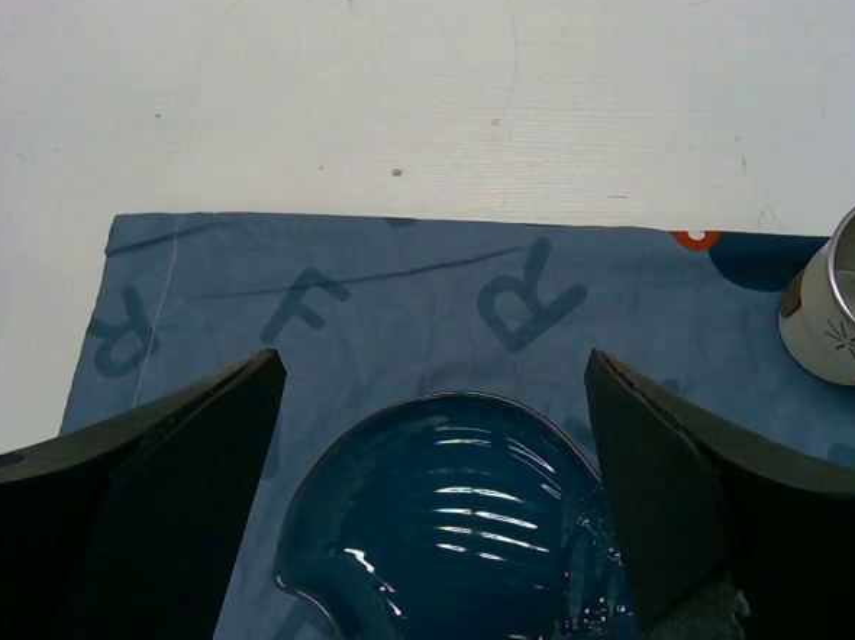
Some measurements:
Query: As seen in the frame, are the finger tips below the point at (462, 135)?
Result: yes
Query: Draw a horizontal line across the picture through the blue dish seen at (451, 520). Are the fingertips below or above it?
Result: above
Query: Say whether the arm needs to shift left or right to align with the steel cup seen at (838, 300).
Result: right
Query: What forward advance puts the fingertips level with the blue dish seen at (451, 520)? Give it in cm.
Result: 1.3 centimetres
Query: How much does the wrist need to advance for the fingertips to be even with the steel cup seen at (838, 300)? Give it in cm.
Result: 6.2 centimetres
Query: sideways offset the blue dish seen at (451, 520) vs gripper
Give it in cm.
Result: right: 0.3 centimetres
